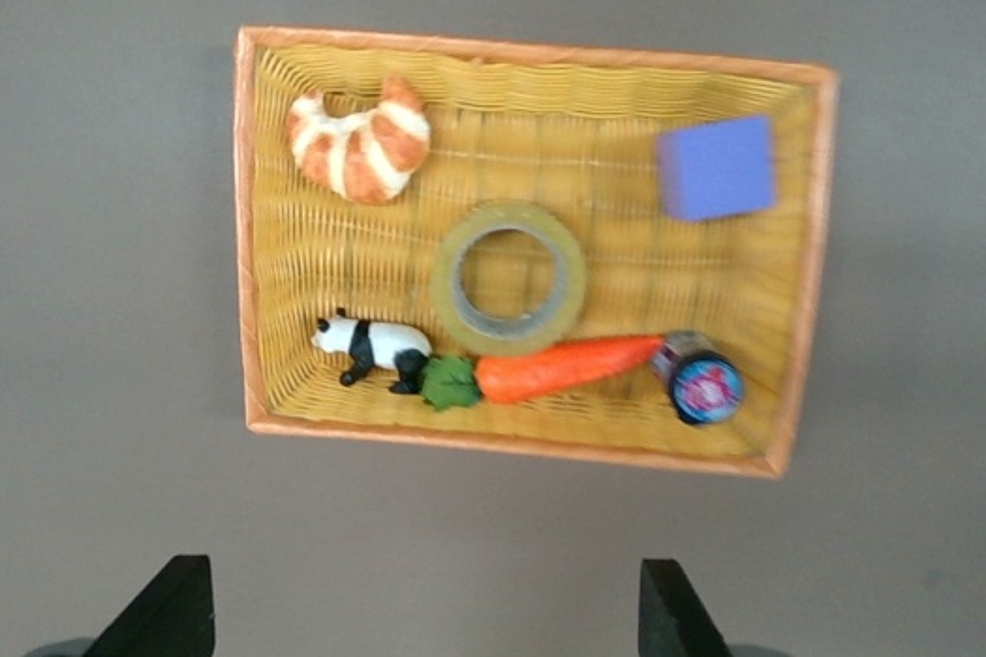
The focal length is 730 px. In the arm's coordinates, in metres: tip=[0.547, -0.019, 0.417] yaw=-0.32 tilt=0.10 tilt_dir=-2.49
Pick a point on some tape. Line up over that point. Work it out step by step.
Tape: pixel (489, 336)
Going straight down, the gripper lands at: (486, 324)
Error right in the image ≈ 0.003 m
Error up in the image ≈ -0.008 m
Image right, in the arm's axes = (cos(yaw), sin(yaw)) = (cos(-0.32), sin(-0.32)) = (0.949, -0.315)
Image up, in the arm's axes = (-sin(yaw), cos(yaw)) = (0.315, 0.949)
Move = error right × image right + error up × image up = 0.003 × (0.949, -0.315) + (-0.008) × (0.315, 0.949) = (0.000, -0.009) m
Goal = tip + move = (0.547, -0.019) + (0.000, -0.009) = (0.547, -0.028) m
Distance to move = √(0.000² + (-0.009)²) = 0.009 m
Already lined up (within 0.02 m)? 0.009 < 0.02, so yes
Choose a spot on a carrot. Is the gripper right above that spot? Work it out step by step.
Carrot: pixel (509, 380)
Going straight down, the gripper lands at: (486, 324)
Error right in the image ≈ 0.017 m
Error up in the image ≈ -0.042 m
Image right, in the arm's axes = (cos(yaw), sin(yaw)) = (cos(-0.32), sin(-0.32)) = (0.949, -0.315)
Image up, in the arm's axes = (-sin(yaw), cos(yaw)) = (0.315, 0.949)
Move = error right × image right + error up × image up = 0.017 × (0.949, -0.315) + (-0.042) × (0.315, 0.949) = (0.003, -0.045) m
Goal = tip + move = (0.547, -0.019) + (0.003, -0.045) = (0.550, -0.064) m
Distance to move = √(0.003² + (-0.045)²) = 0.045 m
Lined up (within 0.02 m)? 0.045 ≥ 0.02, so no
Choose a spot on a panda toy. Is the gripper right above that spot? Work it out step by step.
Panda toy: pixel (387, 346)
Going straight down, the gripper lands at: (486, 324)
Error right in the image ≈ -0.074 m
Error up in the image ≈ -0.016 m
Image right, in the arm's axes = (cos(yaw), sin(yaw)) = (cos(-0.32), sin(-0.32)) = (0.949, -0.315)
Image up, in the arm's axes = (-sin(yaw), cos(yaw)) = (0.315, 0.949)
Move = error right × image right + error up × image up = -0.074 × (0.949, -0.315) + (-0.016) × (0.315, 0.949) = (-0.075, 0.008) m
Goal = tip + move = (0.547, -0.019) + (-0.075, 0.008) = (0.472, -0.011) m
Distance to move = √((-0.075)² + 0.008²) = 0.075 m
Lined up (within 0.02 m)? 0.075 ≥ 0.02, so no
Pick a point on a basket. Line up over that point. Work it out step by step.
Basket: pixel (543, 122)
Going straight down, the gripper lands at: (486, 324)
Error right in the image ≈ 0.044 m
Error up in the image ≈ 0.148 m
Image right, in the arm's axes = (cos(yaw), sin(yaw)) = (cos(-0.32), sin(-0.32)) = (0.949, -0.315)
Image up, in the arm's axes = (-sin(yaw), cos(yaw)) = (0.315, 0.949)
Move = error right × image right + error up × image up = 0.044 × (0.949, -0.315) + 0.148 × (0.315, 0.949) = (0.088, 0.127) m
Goal = tip + move = (0.547, -0.019) + (0.088, 0.127) = (0.635, 0.108) m
Distance to move = √(0.088² + 0.127²) = 0.155 m
Already lined up (within 0.02 m)? 0.155 ≥ 0.02, so no
